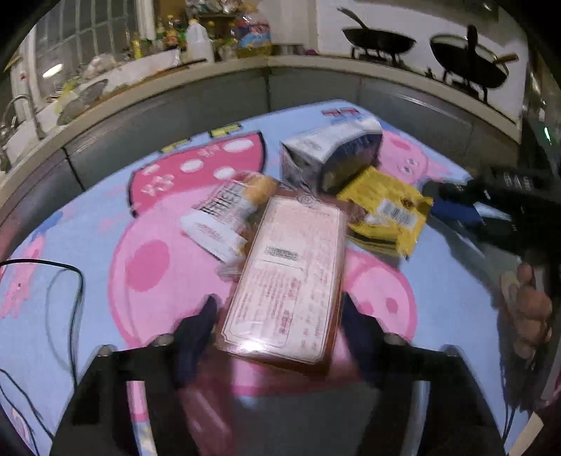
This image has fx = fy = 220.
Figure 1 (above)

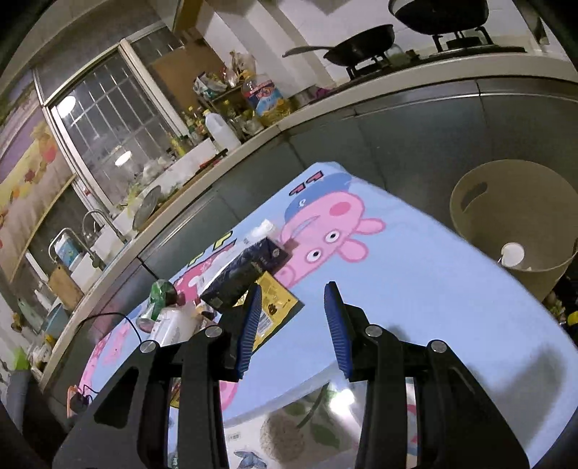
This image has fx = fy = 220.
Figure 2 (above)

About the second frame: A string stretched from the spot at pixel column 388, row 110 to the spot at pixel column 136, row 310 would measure 89.0 centimeters.
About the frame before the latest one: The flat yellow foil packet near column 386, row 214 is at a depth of 17.1 centimeters.
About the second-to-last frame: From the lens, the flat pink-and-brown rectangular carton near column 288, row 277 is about 11.7 centimeters away.
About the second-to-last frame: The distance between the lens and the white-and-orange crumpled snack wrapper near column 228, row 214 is 16.8 centimeters.
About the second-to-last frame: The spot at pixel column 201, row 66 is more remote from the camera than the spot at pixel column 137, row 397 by 38.6 centimeters.
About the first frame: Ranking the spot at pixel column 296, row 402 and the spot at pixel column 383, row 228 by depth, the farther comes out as the spot at pixel column 383, row 228.
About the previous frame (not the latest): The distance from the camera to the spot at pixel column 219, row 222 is 16.5 centimeters.
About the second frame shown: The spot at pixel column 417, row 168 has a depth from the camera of 53.1 centimeters.
